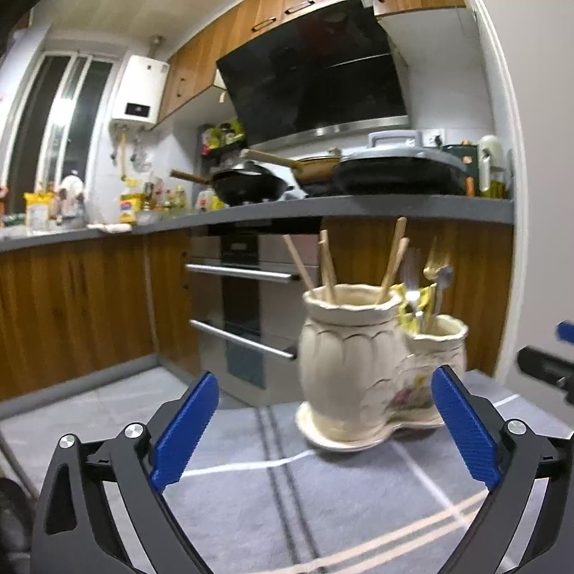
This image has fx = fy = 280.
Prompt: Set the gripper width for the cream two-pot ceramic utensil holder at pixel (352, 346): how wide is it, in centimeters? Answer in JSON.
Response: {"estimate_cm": 8.7}

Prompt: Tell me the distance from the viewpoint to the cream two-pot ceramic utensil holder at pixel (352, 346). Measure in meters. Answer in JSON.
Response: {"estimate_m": 0.206}

